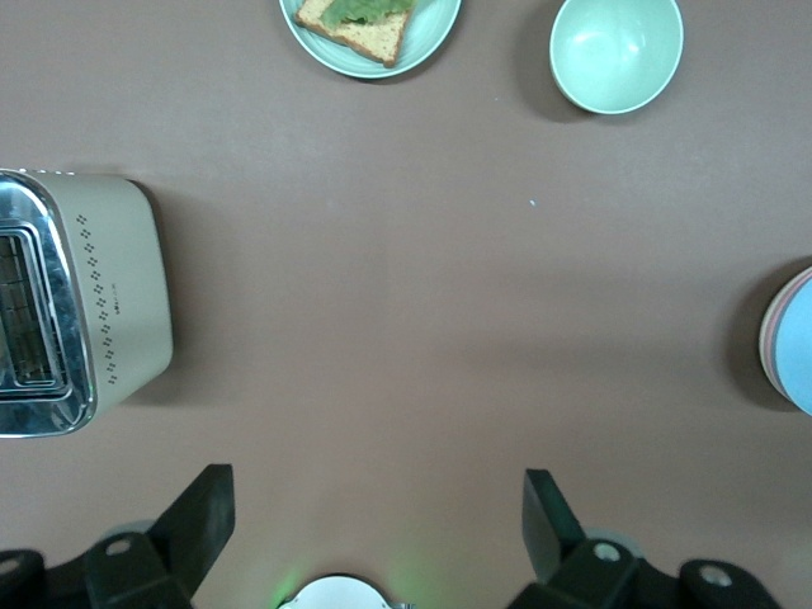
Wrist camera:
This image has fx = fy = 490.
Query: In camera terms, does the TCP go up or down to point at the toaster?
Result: Up.
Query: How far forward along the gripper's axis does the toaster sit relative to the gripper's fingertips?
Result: 28.9 centimetres.
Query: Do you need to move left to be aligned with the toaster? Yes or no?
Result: Yes.
